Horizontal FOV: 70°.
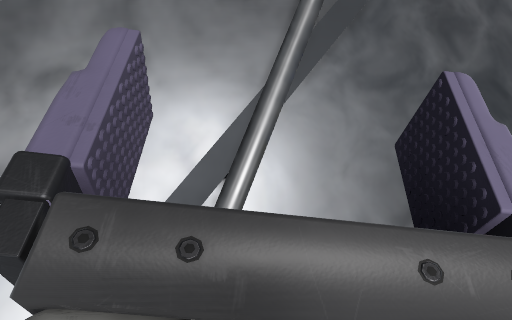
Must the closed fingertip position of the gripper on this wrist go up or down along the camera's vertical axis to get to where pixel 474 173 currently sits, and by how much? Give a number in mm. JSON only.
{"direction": "down", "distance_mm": 26}

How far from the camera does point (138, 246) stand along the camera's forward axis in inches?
2.45

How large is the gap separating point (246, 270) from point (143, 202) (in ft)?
0.074

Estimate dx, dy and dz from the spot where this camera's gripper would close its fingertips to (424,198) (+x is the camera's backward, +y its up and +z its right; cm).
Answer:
(1.1, -3.5, 4.4)

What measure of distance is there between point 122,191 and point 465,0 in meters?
0.474

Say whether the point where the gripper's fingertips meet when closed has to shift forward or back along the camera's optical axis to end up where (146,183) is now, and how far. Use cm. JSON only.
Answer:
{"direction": "forward", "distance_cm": 16.2}

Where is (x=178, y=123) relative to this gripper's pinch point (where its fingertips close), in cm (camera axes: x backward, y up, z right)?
(-17.8, 0.8, -7.5)

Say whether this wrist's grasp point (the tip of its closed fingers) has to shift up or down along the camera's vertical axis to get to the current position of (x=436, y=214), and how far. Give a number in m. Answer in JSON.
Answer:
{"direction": "down", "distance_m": 0.039}

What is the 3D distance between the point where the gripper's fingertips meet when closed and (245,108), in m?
0.191

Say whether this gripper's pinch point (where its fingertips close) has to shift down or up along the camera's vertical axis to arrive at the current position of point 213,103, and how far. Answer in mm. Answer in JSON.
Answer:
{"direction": "up", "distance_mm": 26}

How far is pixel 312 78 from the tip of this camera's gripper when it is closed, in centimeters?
23.4

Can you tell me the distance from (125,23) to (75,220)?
0.288m

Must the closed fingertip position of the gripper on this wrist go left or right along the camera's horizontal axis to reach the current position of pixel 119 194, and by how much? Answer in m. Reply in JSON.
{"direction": "left", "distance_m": 0.050}

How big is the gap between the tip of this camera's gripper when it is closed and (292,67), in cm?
20.6

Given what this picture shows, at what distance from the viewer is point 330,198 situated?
1.097ft

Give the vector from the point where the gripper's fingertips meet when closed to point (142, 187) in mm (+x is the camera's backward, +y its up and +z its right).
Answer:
(-161, -45, -100)

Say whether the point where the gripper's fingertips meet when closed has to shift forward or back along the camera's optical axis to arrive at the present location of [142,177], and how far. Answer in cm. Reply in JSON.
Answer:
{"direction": "forward", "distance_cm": 16.2}

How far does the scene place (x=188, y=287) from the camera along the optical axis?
59 millimetres

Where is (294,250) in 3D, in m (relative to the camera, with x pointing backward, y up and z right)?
(-0.065, -0.016, 0.007)

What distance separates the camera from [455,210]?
0.337ft
